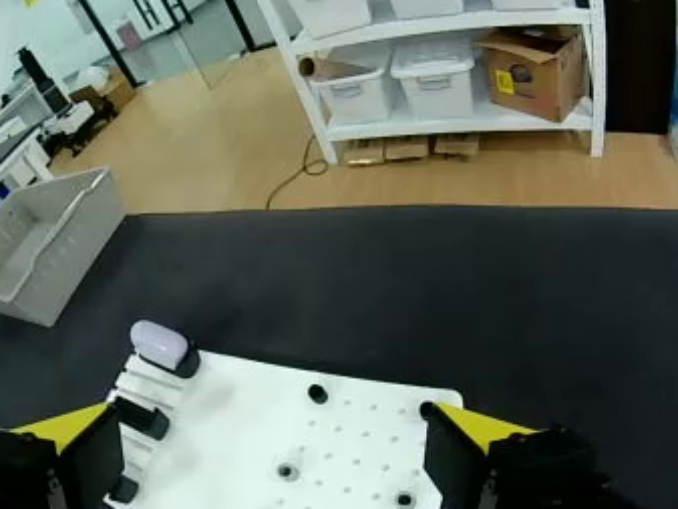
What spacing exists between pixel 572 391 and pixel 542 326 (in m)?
0.055

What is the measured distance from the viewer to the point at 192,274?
43.8 cm

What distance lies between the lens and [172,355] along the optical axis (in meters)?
0.298

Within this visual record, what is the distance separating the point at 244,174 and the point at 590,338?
1.943 metres

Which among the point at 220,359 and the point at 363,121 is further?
the point at 363,121

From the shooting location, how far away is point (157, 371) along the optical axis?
13.65 inches

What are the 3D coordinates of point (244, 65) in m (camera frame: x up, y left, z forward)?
(1.570, 0.745, 3.210)

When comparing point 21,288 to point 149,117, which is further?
point 149,117

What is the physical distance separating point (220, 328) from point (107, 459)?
29.2cm

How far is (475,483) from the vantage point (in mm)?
80

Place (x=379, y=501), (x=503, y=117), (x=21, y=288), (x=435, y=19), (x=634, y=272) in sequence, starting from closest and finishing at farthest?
(x=379, y=501)
(x=634, y=272)
(x=21, y=288)
(x=435, y=19)
(x=503, y=117)

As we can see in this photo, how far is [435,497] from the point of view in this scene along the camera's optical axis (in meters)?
0.222

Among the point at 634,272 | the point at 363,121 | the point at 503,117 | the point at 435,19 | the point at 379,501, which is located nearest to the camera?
the point at 379,501

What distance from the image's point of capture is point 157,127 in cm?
289.2

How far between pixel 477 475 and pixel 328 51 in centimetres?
181.8

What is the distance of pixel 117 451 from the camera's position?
94 mm

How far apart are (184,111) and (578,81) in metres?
2.635

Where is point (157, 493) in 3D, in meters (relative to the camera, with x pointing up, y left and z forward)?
(-0.182, 0.132, 0.263)

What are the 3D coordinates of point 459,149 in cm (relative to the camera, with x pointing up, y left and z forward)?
(41.6, -48.9, 162.6)

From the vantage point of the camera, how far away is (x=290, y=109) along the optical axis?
238.2cm

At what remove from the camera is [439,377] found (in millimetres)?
285

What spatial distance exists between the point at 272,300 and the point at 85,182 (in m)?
0.402

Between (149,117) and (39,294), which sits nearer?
(39,294)
